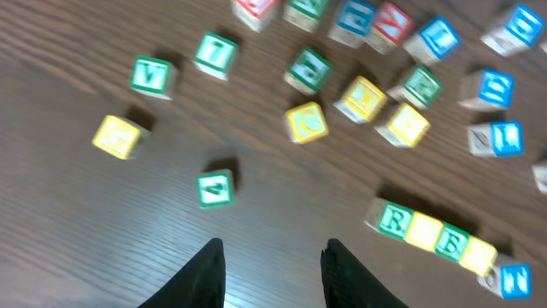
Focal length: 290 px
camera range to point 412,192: 0.307 m
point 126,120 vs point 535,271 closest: point 126,120
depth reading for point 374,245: 0.305 m
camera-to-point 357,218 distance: 0.303 m
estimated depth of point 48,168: 0.279 m
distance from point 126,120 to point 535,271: 0.458 m
